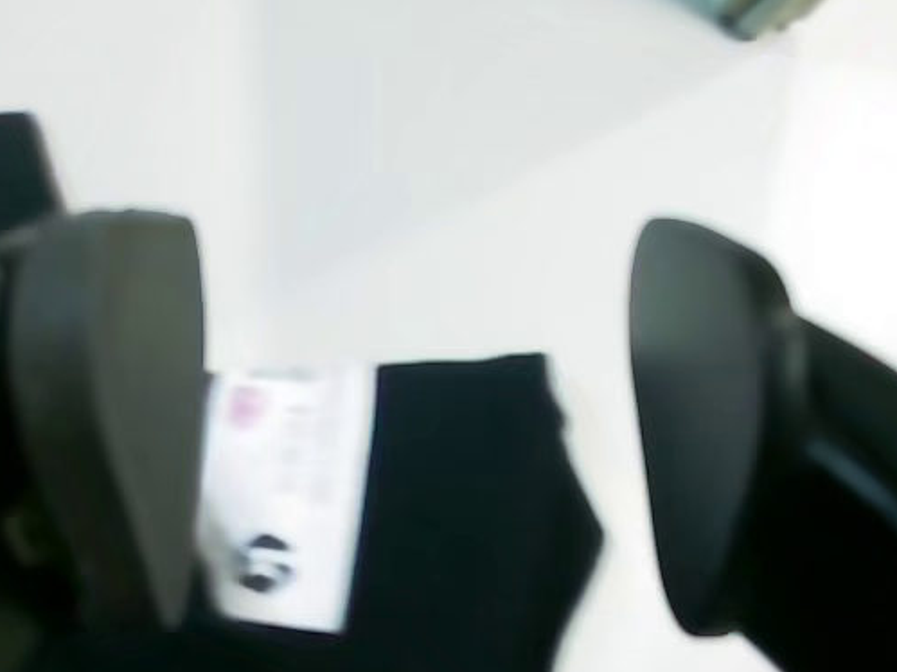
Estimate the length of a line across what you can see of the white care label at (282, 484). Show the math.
Physical span ≈ 5.3 cm
Edges: (269, 623), (294, 371)
Span in pixels = sqrt((294 - 269)^2 + (623 - 371)^2) = 253 px
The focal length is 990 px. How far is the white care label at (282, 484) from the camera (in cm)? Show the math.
Depth = focal length * physical span / span in pixels = 990 * 5.3 / 253 = 20.7 cm
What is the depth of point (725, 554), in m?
0.085
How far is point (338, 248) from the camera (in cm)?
22.5
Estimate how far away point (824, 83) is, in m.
0.278
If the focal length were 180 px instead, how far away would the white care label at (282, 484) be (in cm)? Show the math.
Depth = focal length * physical span / span in pixels = 180 * 5.3 / 253 = 3.8 cm
